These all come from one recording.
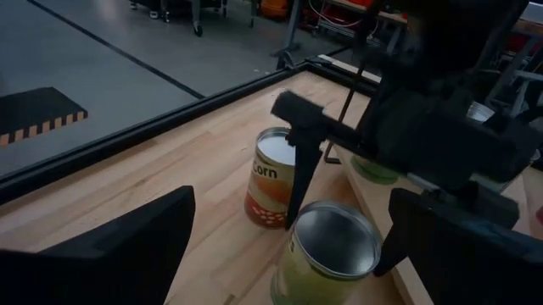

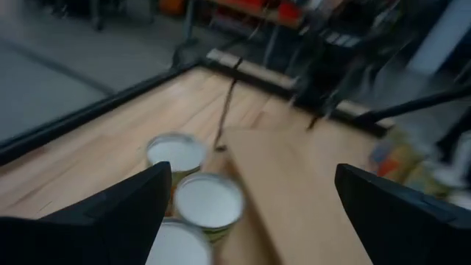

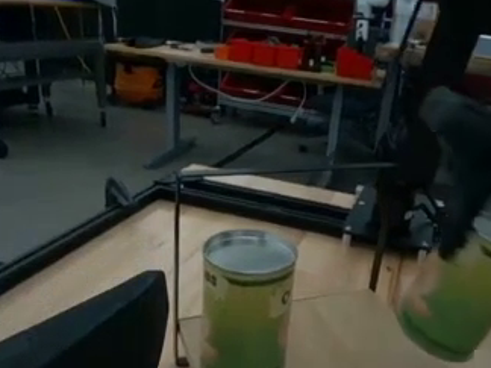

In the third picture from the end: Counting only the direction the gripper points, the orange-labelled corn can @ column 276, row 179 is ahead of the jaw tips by 15.6 cm.
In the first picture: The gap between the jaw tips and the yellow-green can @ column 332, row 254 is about 10.2 cm.
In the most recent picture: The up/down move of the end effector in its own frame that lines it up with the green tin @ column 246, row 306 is 11.6 cm down.
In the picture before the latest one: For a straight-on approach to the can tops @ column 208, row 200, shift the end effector 3.8 cm left and 8.5 cm down.
